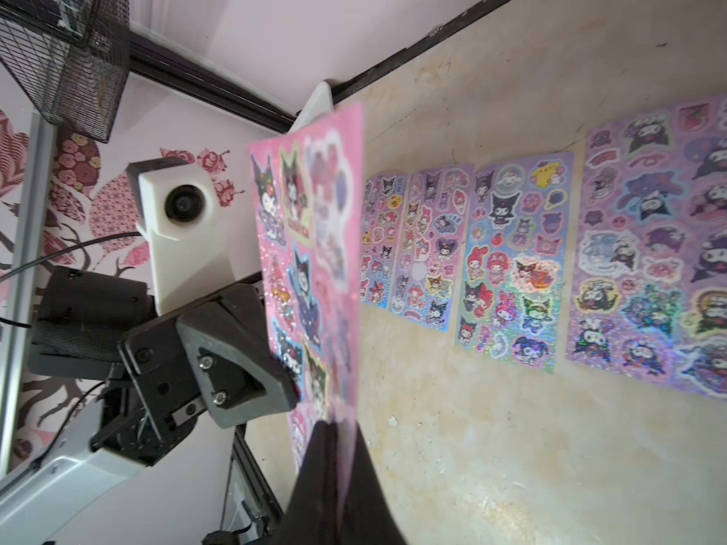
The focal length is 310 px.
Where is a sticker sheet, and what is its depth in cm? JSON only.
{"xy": [670, 282], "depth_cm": 19.2}
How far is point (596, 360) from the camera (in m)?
0.218
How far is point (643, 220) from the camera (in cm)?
20.5
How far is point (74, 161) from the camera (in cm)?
56.5
